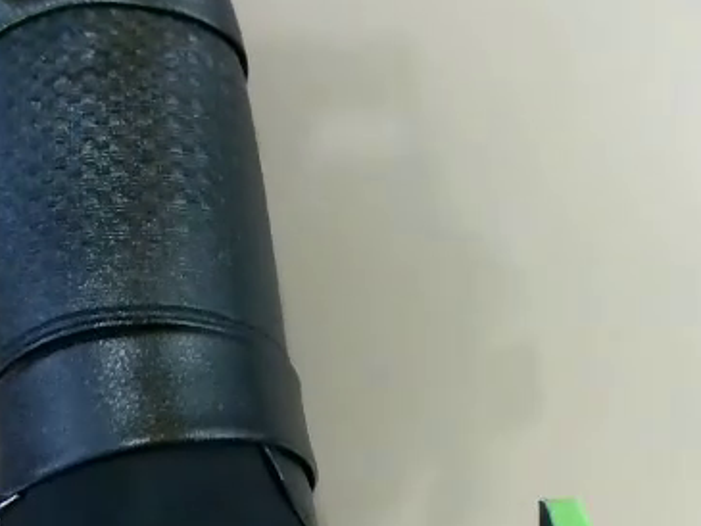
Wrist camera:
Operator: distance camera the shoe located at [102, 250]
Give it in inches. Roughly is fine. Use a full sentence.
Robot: From where the picture was taken, the shoe located at [102, 250] is about 5 in away.
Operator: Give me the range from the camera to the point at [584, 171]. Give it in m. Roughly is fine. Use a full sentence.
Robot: Relative to the camera, the point at [584, 171] sits at a depth of 0.22 m.
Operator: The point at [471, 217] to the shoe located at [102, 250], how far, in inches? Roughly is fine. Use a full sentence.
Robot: Measured in 3D, the distance from the point at [471, 217] to the shoe located at [102, 250] is 5 in.
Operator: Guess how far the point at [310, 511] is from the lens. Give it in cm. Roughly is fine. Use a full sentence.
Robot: The camera sees the point at [310, 511] at a depth of 13 cm.
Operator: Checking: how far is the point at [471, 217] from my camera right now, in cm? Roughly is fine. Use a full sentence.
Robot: The range from the camera to the point at [471, 217] is 21 cm.
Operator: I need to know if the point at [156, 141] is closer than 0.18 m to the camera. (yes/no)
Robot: yes
